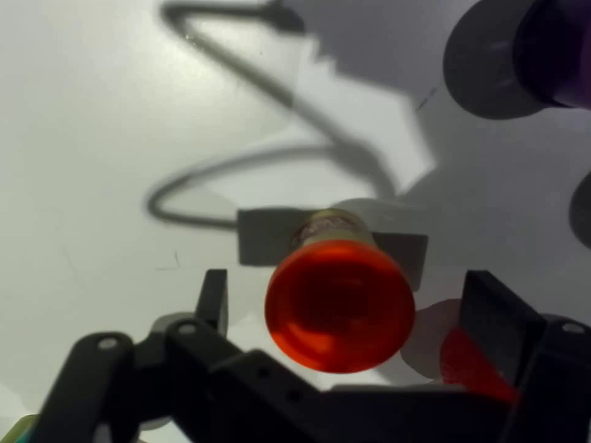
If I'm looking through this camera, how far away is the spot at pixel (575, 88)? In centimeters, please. ~13.9 cm
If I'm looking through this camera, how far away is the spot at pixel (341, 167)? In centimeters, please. ~19.5 cm
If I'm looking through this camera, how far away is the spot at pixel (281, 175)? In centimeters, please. ~19.7 cm
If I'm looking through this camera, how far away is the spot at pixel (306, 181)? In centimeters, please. ~19.7 cm
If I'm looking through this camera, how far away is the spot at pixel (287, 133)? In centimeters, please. ~19.0 cm
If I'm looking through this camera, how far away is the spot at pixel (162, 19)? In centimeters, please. ~17.4 cm
